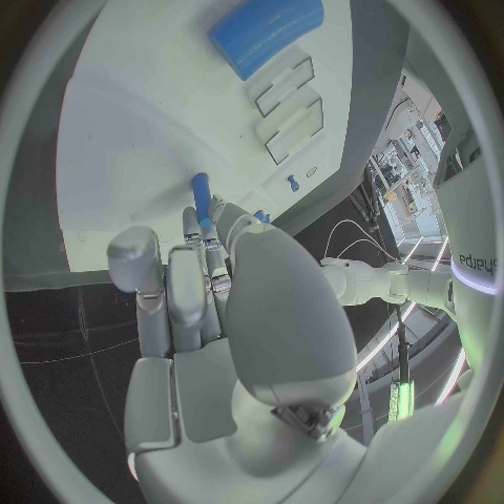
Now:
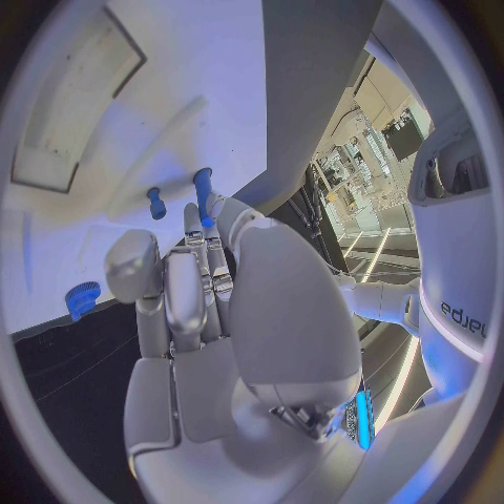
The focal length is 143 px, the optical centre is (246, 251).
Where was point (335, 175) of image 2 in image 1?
[393, 172]
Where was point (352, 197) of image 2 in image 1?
[411, 197]
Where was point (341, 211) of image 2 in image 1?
[400, 212]
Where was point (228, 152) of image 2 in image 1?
[323, 158]
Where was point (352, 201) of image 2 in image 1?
[411, 200]
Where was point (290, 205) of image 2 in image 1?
[350, 200]
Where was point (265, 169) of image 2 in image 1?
[337, 169]
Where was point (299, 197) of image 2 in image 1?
[358, 194]
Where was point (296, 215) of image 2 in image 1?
[356, 210]
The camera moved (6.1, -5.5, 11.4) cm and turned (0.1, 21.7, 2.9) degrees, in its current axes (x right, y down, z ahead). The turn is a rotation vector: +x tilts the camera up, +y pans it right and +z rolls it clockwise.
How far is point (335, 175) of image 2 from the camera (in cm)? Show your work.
Same point in image 1: (393, 172)
Lens distortion: too large to triangulate
Depth ≈ 287.5 cm
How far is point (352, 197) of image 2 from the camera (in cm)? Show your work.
Same point in image 1: (411, 197)
Lens distortion: too large to triangulate
Depth ≈ 295.3 cm
